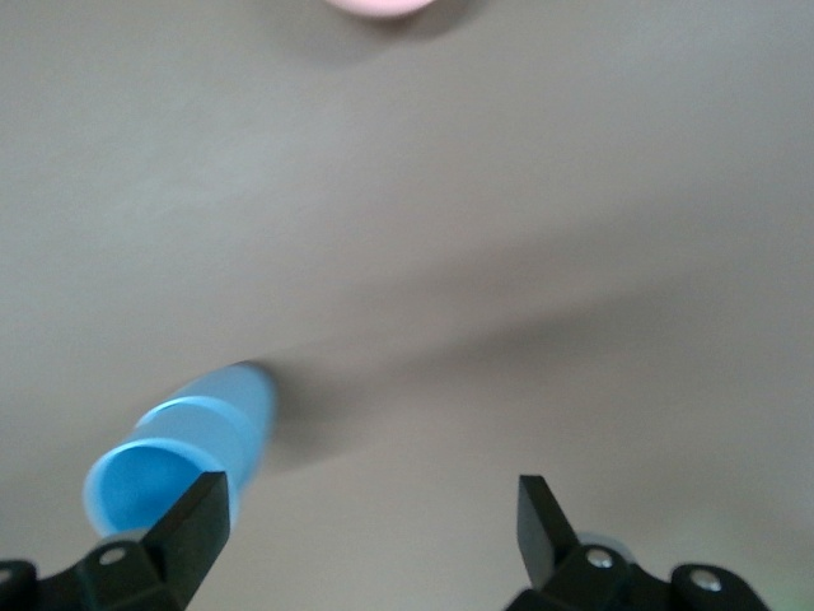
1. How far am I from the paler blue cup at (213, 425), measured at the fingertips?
0.169 m
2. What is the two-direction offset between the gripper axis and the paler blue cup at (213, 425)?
0.106 m left / 0.026 m down
